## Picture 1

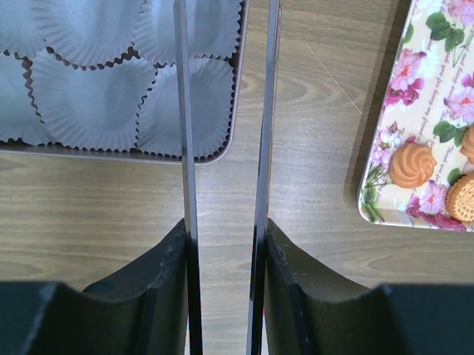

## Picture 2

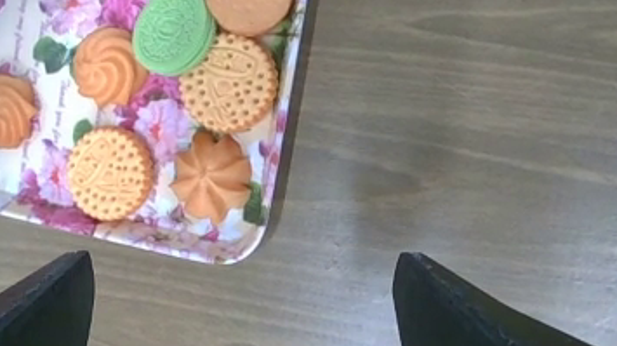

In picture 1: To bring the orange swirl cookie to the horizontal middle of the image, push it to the left.
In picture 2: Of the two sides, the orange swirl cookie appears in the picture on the left.
